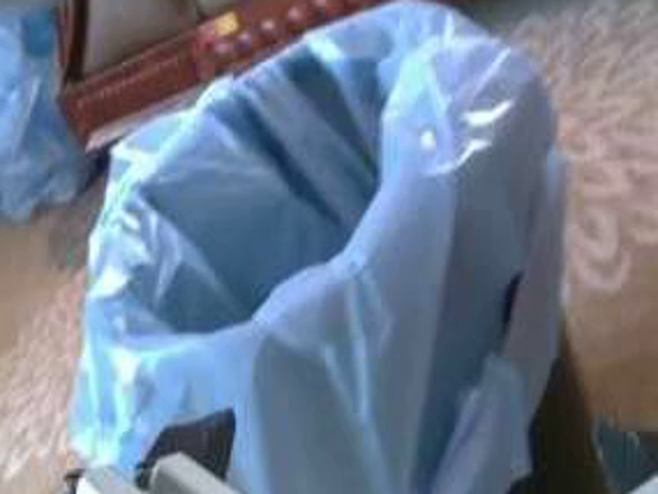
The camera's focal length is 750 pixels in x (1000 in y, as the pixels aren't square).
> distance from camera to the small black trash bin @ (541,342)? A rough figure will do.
Roughly 32 cm
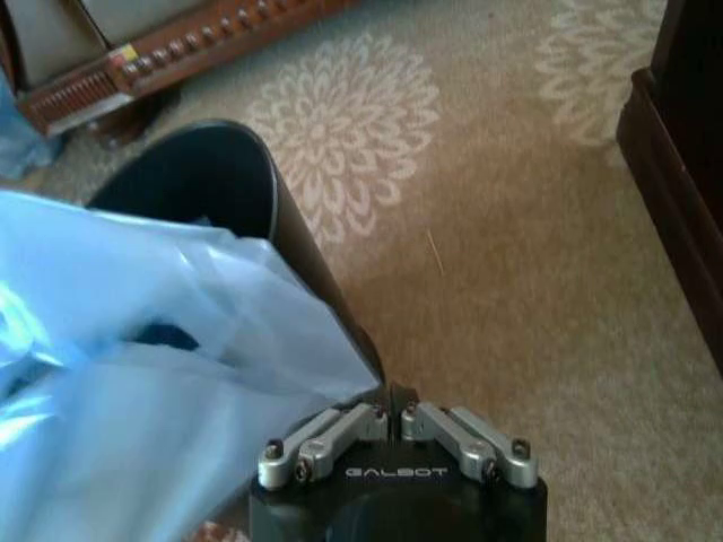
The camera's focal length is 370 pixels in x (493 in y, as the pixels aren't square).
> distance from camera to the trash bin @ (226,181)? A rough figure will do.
Roughly 35 cm
